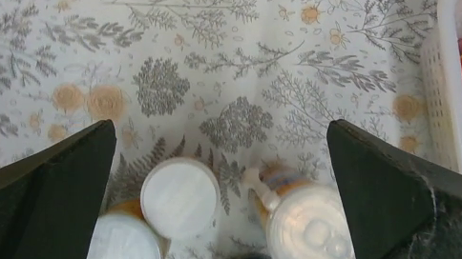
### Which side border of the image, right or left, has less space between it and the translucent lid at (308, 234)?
right

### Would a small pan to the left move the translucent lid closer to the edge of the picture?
yes

